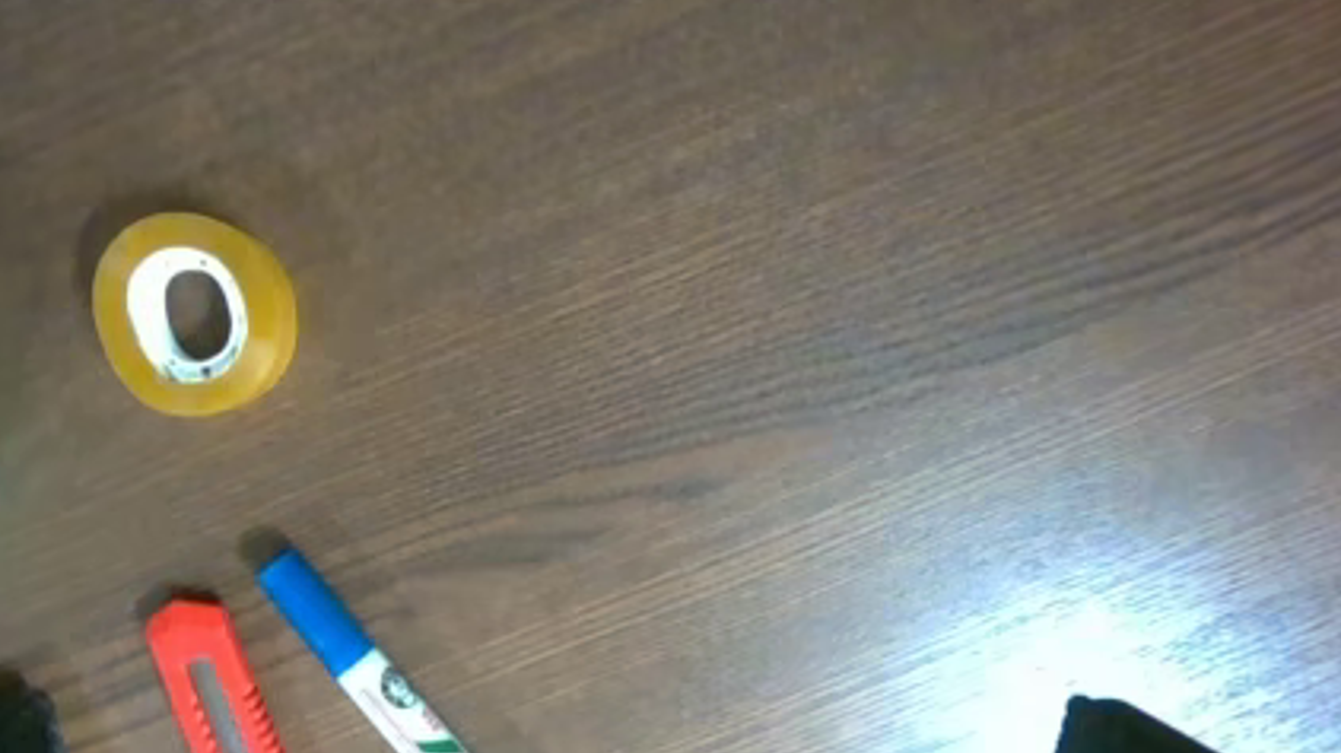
In the real world, how wide is the yellow tape roll?

5.5 cm

From the camera, how far is the yellow tape roll?

28.7 cm

